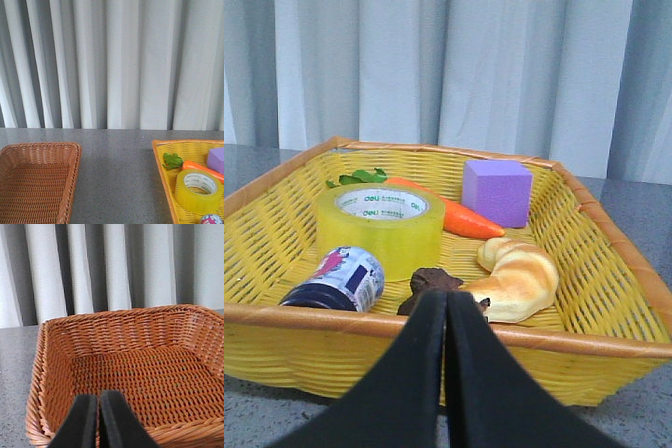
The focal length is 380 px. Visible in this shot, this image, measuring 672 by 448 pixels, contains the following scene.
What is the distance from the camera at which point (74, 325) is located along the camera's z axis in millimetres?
550

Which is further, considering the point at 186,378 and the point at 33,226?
the point at 33,226

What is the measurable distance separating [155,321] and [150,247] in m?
0.236

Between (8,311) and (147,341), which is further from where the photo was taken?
(8,311)

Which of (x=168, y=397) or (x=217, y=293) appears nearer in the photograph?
(x=168, y=397)

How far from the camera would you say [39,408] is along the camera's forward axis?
29.3 cm

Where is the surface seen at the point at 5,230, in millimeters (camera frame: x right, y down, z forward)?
(-202, -199, 714)

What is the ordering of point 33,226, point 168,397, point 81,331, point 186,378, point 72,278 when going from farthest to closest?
point 72,278
point 33,226
point 81,331
point 186,378
point 168,397

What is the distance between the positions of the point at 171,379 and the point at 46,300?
1.251 ft

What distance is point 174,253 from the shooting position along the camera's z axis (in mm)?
755

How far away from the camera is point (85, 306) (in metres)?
0.766

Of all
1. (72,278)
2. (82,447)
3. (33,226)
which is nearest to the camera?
(82,447)

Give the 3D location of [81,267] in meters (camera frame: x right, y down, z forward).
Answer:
(-0.060, -0.135, 0.739)

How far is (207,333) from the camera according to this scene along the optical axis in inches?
20.19

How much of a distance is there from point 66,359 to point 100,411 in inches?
16.43

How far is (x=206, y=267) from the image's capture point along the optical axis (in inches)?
29.74

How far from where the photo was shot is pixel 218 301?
0.789m

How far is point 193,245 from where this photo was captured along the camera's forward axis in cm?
76.0

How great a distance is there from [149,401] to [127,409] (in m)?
0.316

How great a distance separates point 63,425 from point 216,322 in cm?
43.4

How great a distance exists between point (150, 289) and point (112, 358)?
286mm

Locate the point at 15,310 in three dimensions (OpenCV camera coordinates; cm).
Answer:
(-19.3, -5.1, 76.1)

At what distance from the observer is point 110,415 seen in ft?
0.319
